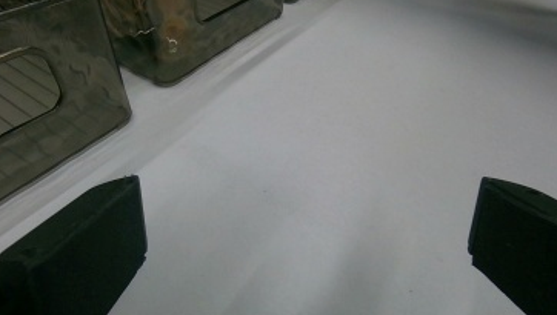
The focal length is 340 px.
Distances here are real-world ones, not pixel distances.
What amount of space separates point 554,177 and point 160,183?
22.9cm

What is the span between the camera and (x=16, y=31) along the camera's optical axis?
125 millimetres

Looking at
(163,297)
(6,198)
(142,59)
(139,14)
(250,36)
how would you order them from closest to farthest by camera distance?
(163,297)
(6,198)
(139,14)
(142,59)
(250,36)

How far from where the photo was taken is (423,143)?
0.210 m

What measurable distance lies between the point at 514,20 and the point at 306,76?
26.3cm

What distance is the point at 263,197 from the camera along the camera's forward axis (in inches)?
6.72

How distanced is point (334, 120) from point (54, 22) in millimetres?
154

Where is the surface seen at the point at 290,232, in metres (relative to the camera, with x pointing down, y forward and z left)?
(0.036, 0.158, -0.005)

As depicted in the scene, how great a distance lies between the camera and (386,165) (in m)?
0.194

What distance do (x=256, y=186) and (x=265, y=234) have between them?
0.028m

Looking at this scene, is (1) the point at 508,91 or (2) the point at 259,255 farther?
(1) the point at 508,91

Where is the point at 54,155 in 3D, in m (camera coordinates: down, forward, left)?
(-0.001, 0.164, 0.111)

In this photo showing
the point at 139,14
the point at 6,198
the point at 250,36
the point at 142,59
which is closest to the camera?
the point at 6,198

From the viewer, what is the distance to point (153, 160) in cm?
18.0

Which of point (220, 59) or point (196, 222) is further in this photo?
point (220, 59)

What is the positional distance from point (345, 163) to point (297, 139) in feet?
0.105

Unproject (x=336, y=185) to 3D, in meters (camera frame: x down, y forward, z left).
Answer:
(0.015, 0.180, -0.031)

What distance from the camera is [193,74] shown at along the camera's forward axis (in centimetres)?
23.5

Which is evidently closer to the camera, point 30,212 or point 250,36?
point 30,212

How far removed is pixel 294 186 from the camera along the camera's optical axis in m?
0.177

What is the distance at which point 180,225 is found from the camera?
6.12 inches

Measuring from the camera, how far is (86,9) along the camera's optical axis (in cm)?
14.4

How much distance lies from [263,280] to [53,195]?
11.0cm
